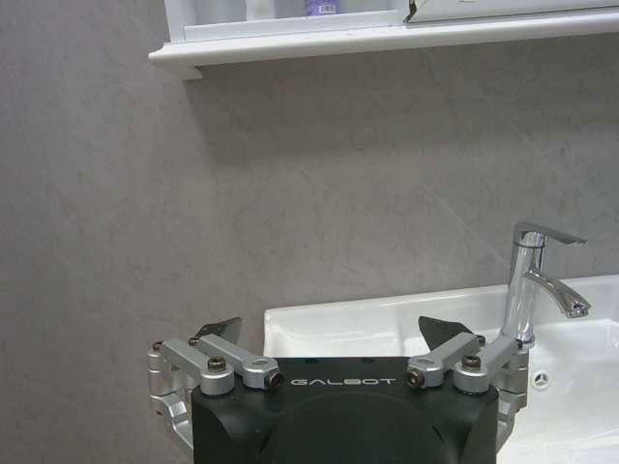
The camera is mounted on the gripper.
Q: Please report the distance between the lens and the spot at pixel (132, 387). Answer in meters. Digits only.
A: 0.655
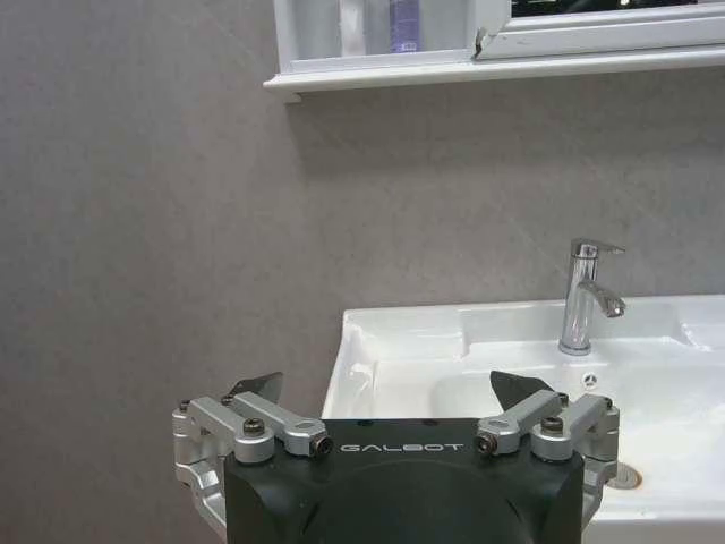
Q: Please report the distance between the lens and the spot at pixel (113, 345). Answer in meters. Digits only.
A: 0.852
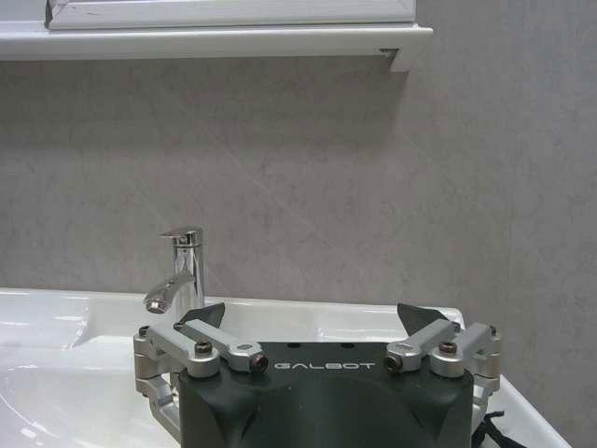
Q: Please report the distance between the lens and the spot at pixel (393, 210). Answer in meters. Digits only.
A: 0.563
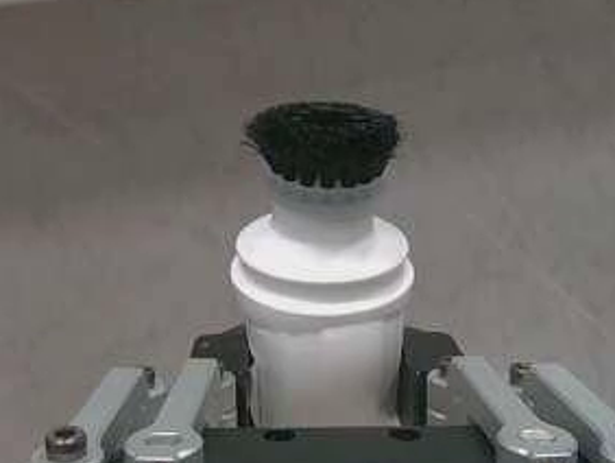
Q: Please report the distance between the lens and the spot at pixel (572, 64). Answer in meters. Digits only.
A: 0.536
